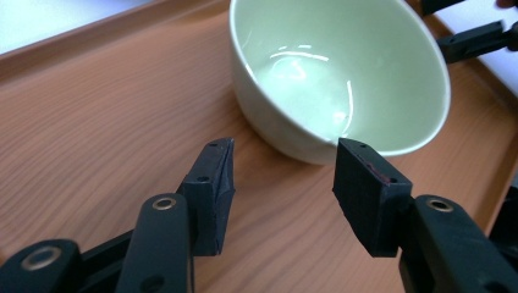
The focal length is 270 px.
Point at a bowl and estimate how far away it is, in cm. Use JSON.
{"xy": [340, 72], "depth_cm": 19.6}
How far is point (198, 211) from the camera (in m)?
0.07
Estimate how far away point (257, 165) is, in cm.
16.5
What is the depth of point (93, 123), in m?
0.14
